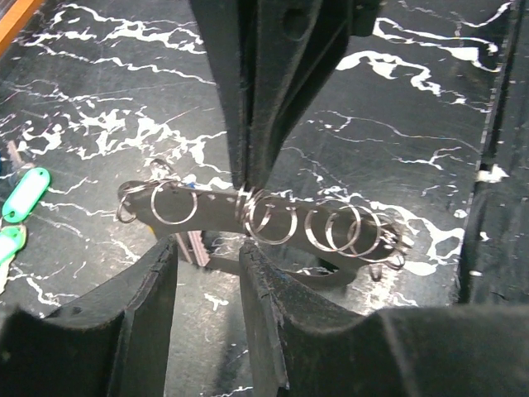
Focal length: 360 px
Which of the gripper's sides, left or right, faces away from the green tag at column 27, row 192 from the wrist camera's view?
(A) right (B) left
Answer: A
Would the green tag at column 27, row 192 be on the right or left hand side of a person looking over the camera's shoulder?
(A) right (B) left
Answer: B
